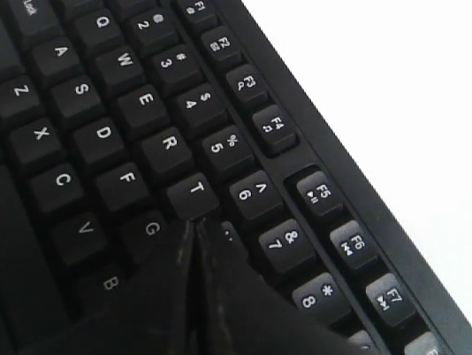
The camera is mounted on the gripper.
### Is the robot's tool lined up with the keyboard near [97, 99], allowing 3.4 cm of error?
no

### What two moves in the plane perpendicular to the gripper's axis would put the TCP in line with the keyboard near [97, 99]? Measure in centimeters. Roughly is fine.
left by 3 cm and up by 4 cm

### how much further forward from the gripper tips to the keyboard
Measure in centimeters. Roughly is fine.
5 cm

